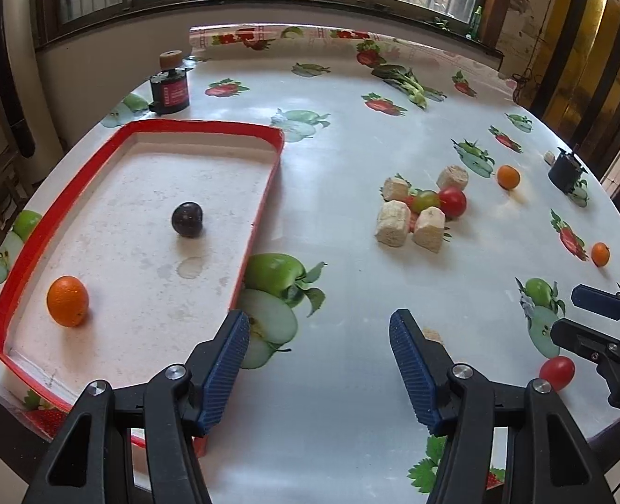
From the camera, how far is the surface at x=350, y=328?
a) 29.4 cm
b) 19.3 cm
b
What's the depth of the surface at x=160, y=299 in this frame?
a) 4.9 cm
b) 9.5 cm
c) 2.5 cm
d) 18.6 cm
d
Which is nearest the camera out of the surface at x=339, y=304 and the surface at x=504, y=389?
a) the surface at x=504, y=389
b) the surface at x=339, y=304
a
